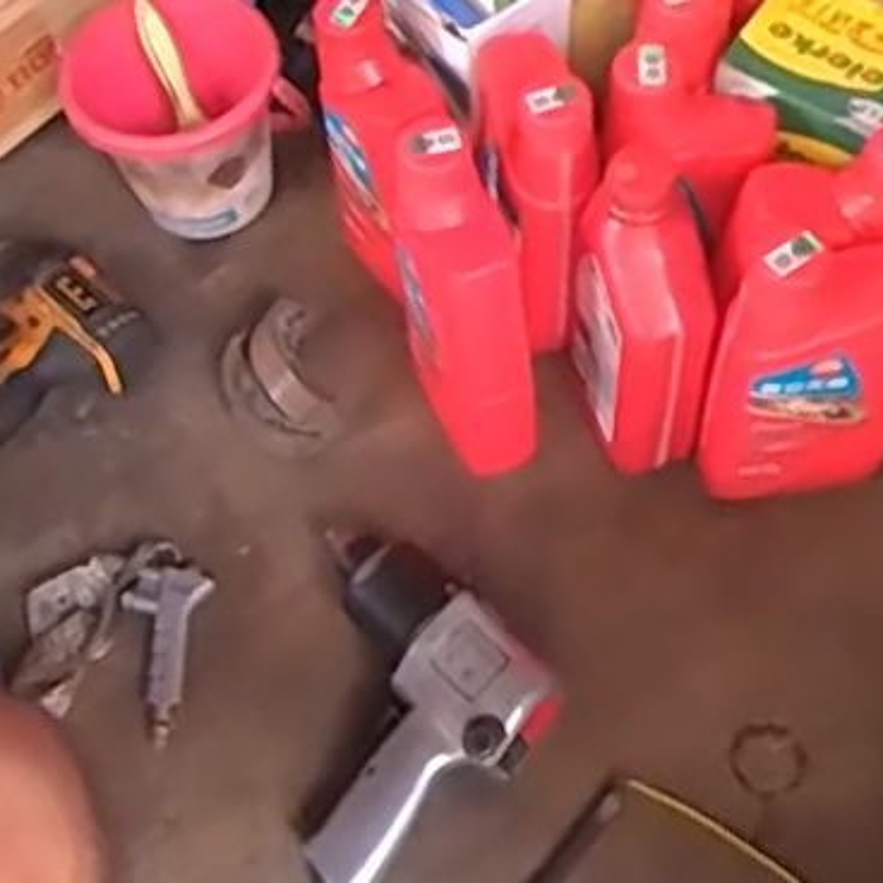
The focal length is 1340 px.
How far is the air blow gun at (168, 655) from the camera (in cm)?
83.8
